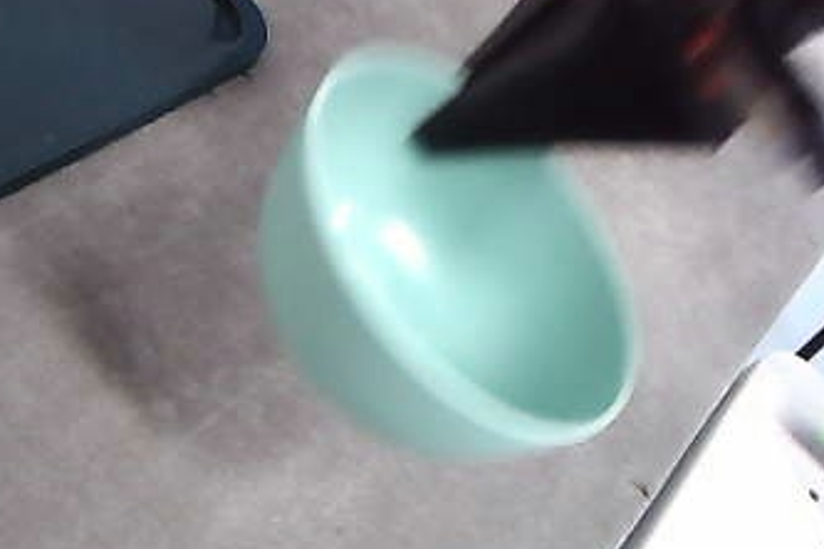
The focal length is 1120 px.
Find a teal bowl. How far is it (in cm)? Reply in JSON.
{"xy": [444, 290], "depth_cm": 38.8}
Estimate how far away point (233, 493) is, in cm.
38.9
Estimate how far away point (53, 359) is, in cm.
38.1
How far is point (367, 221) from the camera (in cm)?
37.6
